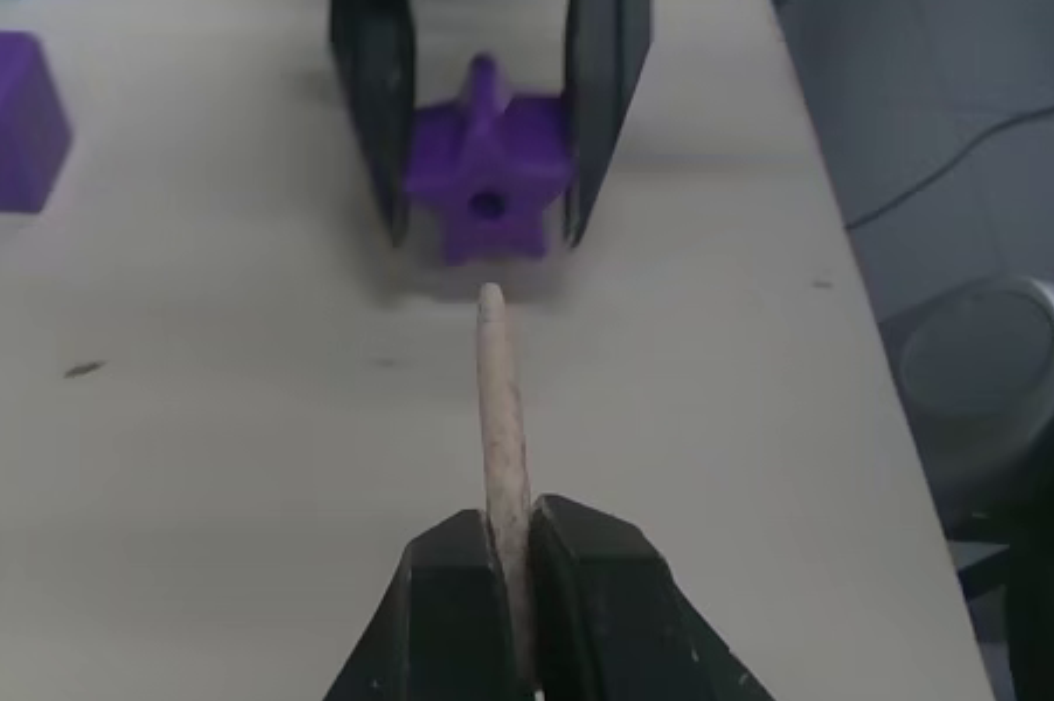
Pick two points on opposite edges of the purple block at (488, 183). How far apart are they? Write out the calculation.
Actual size ≈ 4.0 cm
Edge pixels: (488, 54), (488, 258)
Apparent size = 258 - 54 = 204 px
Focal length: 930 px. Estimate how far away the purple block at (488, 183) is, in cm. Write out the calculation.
Distance = focal length · actual size / apparent size = 930 · 4.0 / 204 = 18.2 cm
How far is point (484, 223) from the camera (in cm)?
18.2
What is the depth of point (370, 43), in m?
0.176
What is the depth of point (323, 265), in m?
0.205
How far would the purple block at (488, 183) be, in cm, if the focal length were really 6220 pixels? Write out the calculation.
Distance = focal length · actual size / apparent size = 6220 · 4.0 / 204 = 122.0 cm
